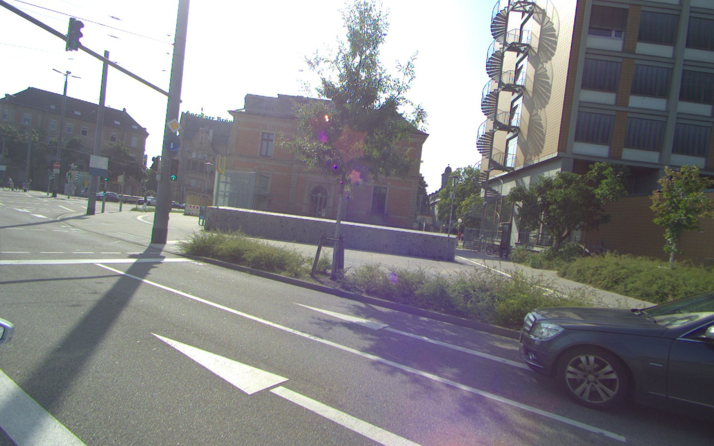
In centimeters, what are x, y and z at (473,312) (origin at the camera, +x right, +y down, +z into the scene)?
(227, 151, 722)

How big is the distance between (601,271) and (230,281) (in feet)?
49.7

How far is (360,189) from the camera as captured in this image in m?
10.2

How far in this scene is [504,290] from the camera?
7.63 m

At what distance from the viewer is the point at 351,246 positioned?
2014 centimetres

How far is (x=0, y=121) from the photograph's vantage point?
230 feet

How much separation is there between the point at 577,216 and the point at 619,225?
5.70 metres

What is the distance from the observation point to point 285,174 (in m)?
38.2

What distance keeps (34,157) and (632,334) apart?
3480 inches

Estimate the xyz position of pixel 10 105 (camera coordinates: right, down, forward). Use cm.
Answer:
(-6625, -2332, 6982)

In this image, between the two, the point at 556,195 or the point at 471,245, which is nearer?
the point at 556,195

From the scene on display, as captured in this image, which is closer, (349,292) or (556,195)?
(349,292)

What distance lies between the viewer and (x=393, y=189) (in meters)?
38.0

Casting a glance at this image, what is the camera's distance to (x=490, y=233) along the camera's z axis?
33706 mm

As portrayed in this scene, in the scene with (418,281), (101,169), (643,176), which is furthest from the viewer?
(643,176)

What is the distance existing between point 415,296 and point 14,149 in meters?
86.2

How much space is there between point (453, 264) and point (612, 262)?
6522 millimetres

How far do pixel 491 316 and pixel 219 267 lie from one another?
7232mm

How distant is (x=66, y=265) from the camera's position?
777 cm

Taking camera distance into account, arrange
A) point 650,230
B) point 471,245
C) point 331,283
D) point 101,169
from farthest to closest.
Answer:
point 471,245 > point 101,169 > point 650,230 > point 331,283

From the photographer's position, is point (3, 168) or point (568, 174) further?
point (3, 168)

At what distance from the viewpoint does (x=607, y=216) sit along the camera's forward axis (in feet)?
69.7

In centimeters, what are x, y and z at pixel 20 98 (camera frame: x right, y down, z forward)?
(-6596, -2524, 7159)
